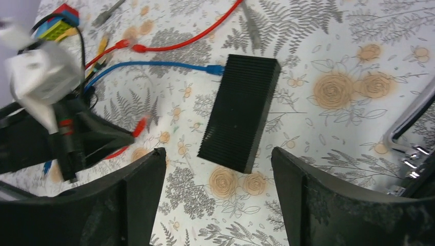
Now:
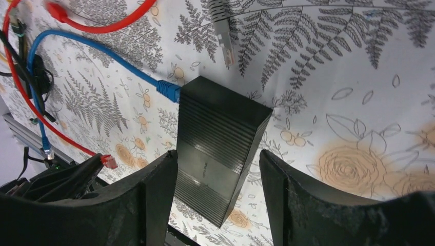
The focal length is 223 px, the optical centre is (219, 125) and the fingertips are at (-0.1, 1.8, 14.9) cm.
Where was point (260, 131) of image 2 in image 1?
[275, 78]
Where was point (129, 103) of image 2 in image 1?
[169, 100]
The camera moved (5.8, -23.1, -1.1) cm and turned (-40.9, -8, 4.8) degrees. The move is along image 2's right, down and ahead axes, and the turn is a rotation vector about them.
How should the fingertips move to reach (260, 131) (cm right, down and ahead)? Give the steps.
In image 1: (275, 78)
Lens distortion: small
Without the rotation = (275, 78) rotated by (40.9, 8, -4.8) degrees = (344, -196)
Shift in y = -196 - 131 = -327 px
Pixels from centre = -196 - 125 = -321 px
Depth = (focal length * move down - pixels from centre * move ahead) / shift = (223 * (-23.1) - (-321) * (-1.1)) / (-327) = (-5151.3 - 353.1) / (-327) = -5504.4 / (-327) = 16.8 cm
Right of the camera = (x - centre x) * depth / focal length = (260 - 219) * 16.8 / 223 = 3.1 cm
Down from the camera = (y - centre y) * depth / focal length = (131 - 125) * 16.8 / 223 = 0.5 cm
Offset = (right, down, depth) - fingertips = (3.1, 0.5, 16.8) - (-0.1, 1.8, 14.9) = (3.2, -1.3, 1.9) cm
If I closed now, would that point be between the fingertips? no
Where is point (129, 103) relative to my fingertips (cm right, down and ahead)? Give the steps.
In image 1: (169, 100)
Lens distortion: small
Without the rotation = (169, 100) rotated by (40.9, 8, -4.8) degrees = (176, -106)
Shift in y = -106 - 103 = -209 px
Pixels from centre = -106 - 125 = -231 px
Depth = (focal length * move down - pixels from centre * move ahead) / shift = (223 * (-23.1) - (-231) * (-1.1)) / (-209) = (-5151.3 - 254.1) / (-209) = -5405.4 / (-209) = 25.9 cm
Right of the camera = (x - centre x) * depth / focal length = (129 - 219) * 25.9 / 223 = -10.5 cm
Down from the camera = (y - centre y) * depth / focal length = (103 - 125) * 25.9 / 223 = -2.6 cm
Offset = (right, down, depth) - fingertips = (-10.5, -2.6, 25.9) - (-0.1, 1.8, 14.9) = (-10.4, -4.4, 11.0) cm
If I closed now, would that point be between the fingertips? no
